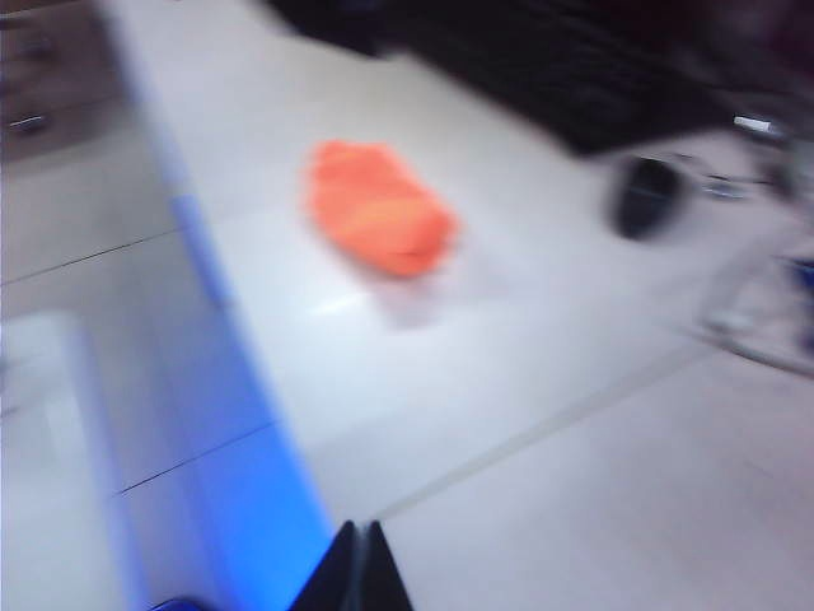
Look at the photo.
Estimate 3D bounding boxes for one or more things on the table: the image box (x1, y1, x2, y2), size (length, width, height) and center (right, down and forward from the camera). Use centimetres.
orange cloth: [308, 141, 455, 276]; [16.4, 8.3, 5.3]; [-3.2, -8.4, 51.0] cm

